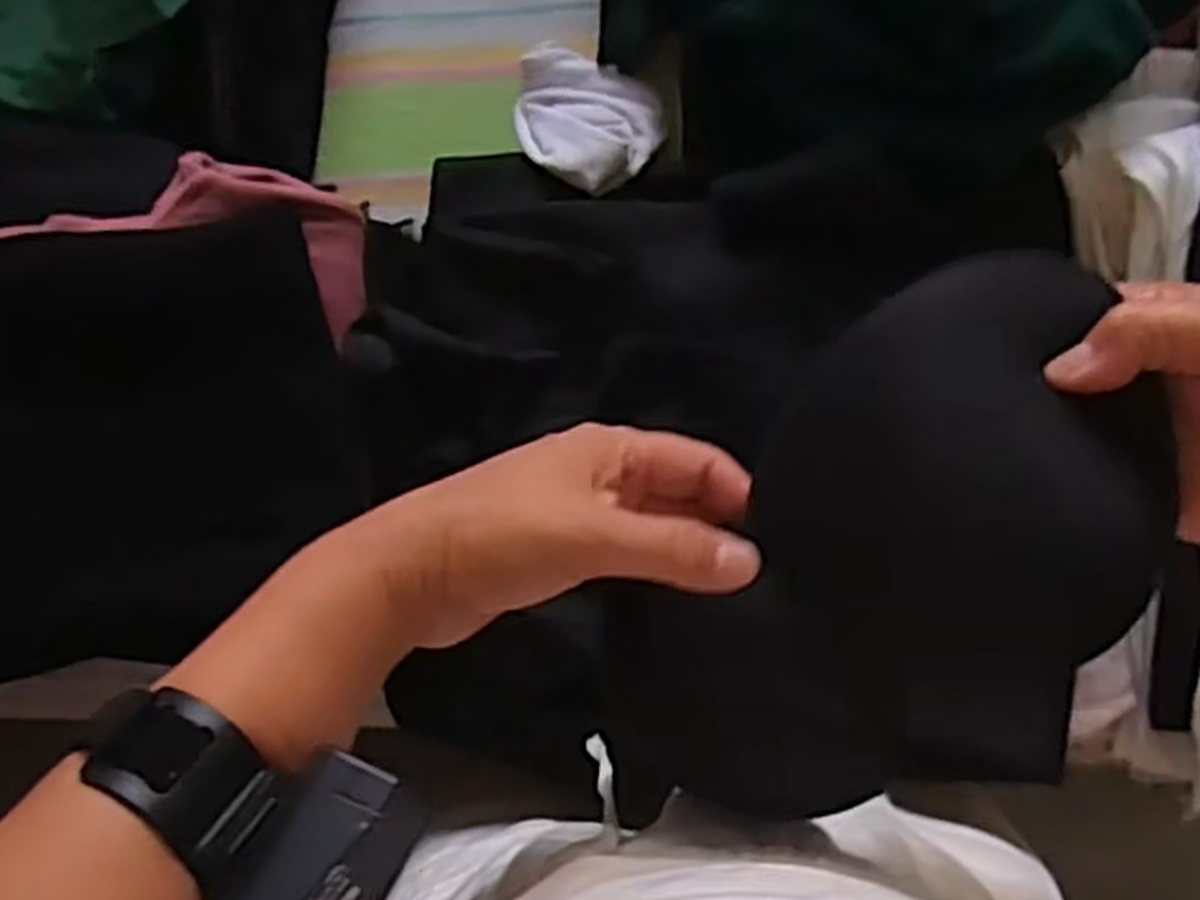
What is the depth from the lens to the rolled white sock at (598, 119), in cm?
60.0
